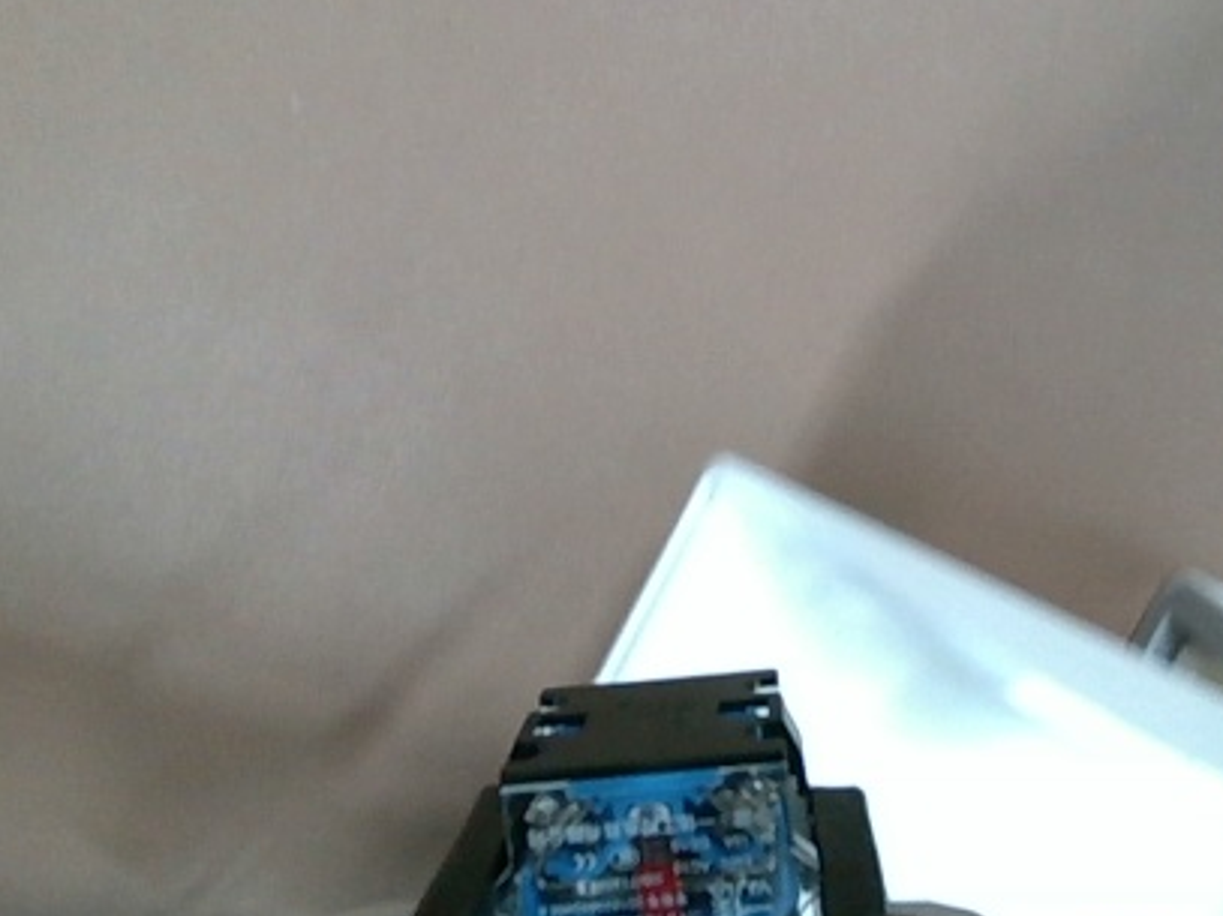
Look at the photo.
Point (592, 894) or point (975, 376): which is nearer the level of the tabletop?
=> Point (975, 376).
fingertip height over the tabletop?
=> Roughly 16.6 cm.
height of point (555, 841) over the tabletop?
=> Roughly 20.1 cm.
